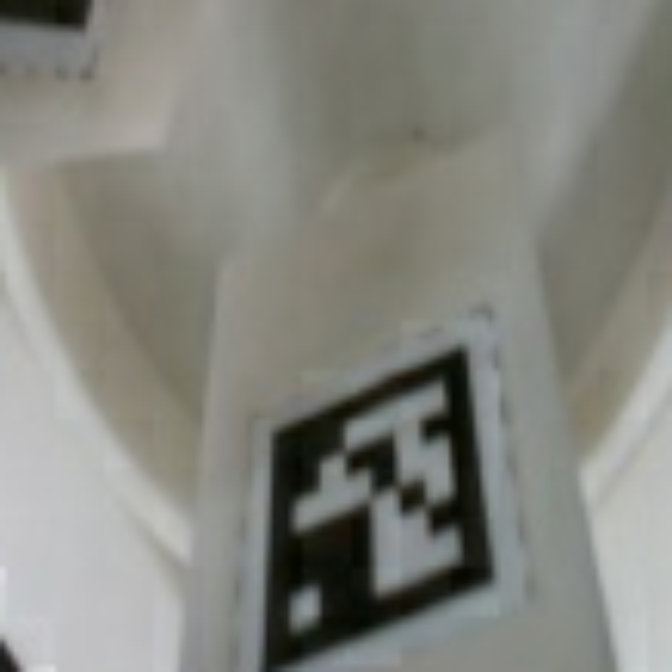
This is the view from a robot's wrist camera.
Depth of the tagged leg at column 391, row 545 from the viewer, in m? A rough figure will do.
0.08

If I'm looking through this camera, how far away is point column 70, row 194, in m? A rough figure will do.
0.14

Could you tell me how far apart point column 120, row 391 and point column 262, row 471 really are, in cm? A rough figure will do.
5

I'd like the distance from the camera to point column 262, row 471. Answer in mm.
94

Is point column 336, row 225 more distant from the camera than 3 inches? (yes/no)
Yes

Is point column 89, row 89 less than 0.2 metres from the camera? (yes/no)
Yes

